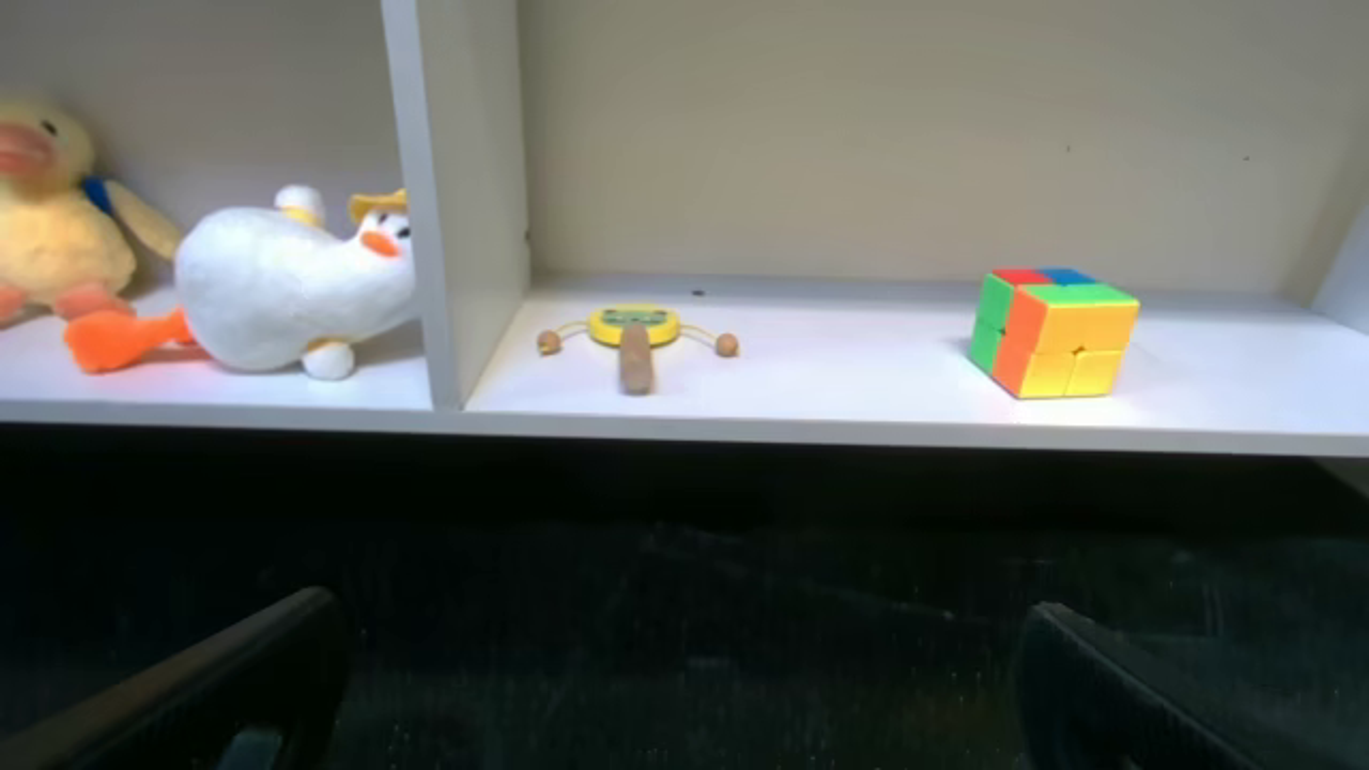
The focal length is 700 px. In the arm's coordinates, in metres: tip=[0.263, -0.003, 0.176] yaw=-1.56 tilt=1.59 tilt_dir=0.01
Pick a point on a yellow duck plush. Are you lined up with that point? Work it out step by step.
Yellow duck plush: pixel (65, 247)
Going straight down, the gripper lands: below the image
Gap right in the image: about -0.339 m
Gap up in the image: about 0.289 m
Image right, in the arm's axes = (cos(yaw), sin(yaw)) = (cos(-1.56), sin(-1.56)) = (0.011, -1.000)
Image up, in the arm's axes = (-sin(yaw), cos(yaw)) = (1.000, 0.011)
Move = gap right * image right + gap up * image up = -0.339 * (0.011, -1.000) + 0.289 * (1.000, 0.011) = (0.285, 0.342) m
Target = tip + move = (0.263, -0.003) + (0.285, 0.342) = (0.548, 0.339) m
Distance to move = sqrt(0.285^2 + 0.342^2) = 0.445 m
Lined up (within 0.02 m)? 0.445 >= 0.02, so no
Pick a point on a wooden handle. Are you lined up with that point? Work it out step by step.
Wooden handle: pixel (634, 349)
Going straight down, the gripper lands: below the image
Gap right in the image: about -0.027 m
Gap up in the image: about 0.242 m
Image right, in the arm's axes = (cos(yaw), sin(yaw)) = (cos(-1.56), sin(-1.56)) = (0.011, -1.000)
Image up, in the arm's axes = (-sin(yaw), cos(yaw)) = (1.000, 0.011)
Move = gap right * image right + gap up * image up = -0.027 * (0.011, -1.000) + 0.242 * (1.000, 0.011) = (0.242, 0.030) m
Target = tip + move = (0.263, -0.003) + (0.242, 0.030) = (0.505, 0.027) m
Distance to move = sqrt(0.242^2 + 0.030^2) = 0.244 m
Lined up (within 0.02 m)? 0.244 >= 0.02, so no
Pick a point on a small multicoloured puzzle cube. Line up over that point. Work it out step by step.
Small multicoloured puzzle cube: pixel (1057, 319)
Going straight down, the gripper lands: below the image
Gap right in the image: about 0.167 m
Gap up in the image: about 0.228 m
Image right, in the arm's axes = (cos(yaw), sin(yaw)) = (cos(-1.56), sin(-1.56)) = (0.011, -1.000)
Image up, in the arm's axes = (-sin(yaw), cos(yaw)) = (1.000, 0.011)
Move = gap right * image right + gap up * image up = 0.167 * (0.011, -1.000) + 0.228 * (1.000, 0.011) = (0.230, -0.164) m
Target = tip + move = (0.263, -0.003) + (0.230, -0.164) = (0.493, -0.167) m
Distance to move = sqrt(0.230^2 + (-0.164)^2) = 0.282 m
Lined up before the move (within 0.02 m)? 0.282 >= 0.02, so no
